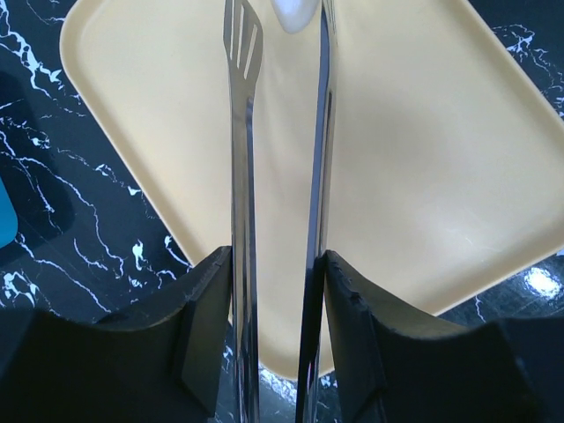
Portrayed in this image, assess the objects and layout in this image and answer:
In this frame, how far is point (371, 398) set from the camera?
7.3 cm

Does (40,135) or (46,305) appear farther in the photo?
(46,305)

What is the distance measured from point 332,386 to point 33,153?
0.30m

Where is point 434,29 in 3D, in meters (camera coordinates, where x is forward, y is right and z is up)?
(0.185, 0.082, 0.101)

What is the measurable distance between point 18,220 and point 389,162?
12.50 inches

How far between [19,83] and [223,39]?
0.19 m

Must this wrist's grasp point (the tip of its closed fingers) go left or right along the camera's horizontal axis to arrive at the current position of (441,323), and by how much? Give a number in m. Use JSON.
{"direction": "right", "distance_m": 0.036}

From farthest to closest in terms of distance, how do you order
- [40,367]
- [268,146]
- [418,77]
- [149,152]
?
1. [149,152]
2. [268,146]
3. [418,77]
4. [40,367]

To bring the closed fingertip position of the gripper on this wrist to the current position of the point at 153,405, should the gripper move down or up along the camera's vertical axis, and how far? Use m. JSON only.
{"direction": "down", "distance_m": 0.017}

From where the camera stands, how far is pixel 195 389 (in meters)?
0.09

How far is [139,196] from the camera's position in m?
0.26

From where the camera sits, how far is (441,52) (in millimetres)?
186

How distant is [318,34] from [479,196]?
0.13 m

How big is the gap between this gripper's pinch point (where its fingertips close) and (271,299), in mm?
93

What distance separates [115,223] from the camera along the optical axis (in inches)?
10.68

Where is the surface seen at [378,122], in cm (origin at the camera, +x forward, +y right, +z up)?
(20.0, 5.6, 5.4)

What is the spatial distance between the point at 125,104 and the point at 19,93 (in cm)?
11.3

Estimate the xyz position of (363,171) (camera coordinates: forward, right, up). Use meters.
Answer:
(0.206, 0.048, 0.026)

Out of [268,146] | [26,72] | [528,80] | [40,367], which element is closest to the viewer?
[40,367]

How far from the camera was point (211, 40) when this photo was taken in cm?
22.5

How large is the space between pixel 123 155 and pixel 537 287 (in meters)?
0.28

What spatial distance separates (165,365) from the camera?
6.4 centimetres

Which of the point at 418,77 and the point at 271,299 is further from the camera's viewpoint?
the point at 271,299

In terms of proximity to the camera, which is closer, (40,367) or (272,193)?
(40,367)

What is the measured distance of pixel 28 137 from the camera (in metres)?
0.29

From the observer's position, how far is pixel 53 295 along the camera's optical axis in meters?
0.30

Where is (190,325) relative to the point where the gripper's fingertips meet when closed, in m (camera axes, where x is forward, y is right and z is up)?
(-0.069, -0.020, -0.007)
